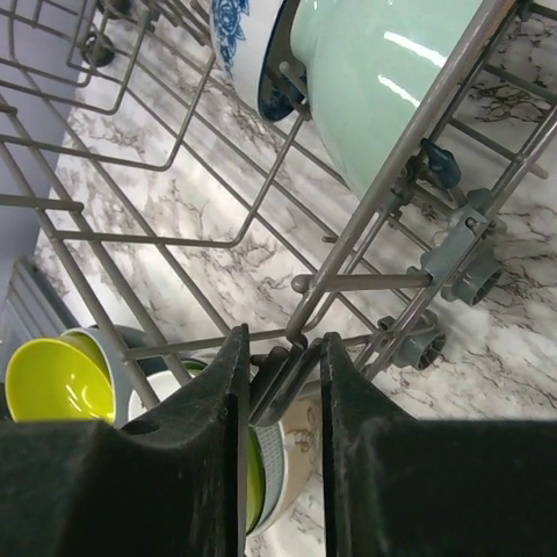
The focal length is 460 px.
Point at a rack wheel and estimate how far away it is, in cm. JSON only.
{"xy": [103, 55], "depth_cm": 47.5}
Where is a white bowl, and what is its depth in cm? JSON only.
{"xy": [251, 29], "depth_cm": 18.1}
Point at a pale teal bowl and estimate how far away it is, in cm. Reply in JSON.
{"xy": [374, 55], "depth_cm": 14.2}
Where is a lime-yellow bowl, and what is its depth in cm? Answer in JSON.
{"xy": [57, 380], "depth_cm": 38.6}
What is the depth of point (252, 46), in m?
0.185
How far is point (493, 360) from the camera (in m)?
0.247
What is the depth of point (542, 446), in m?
0.032
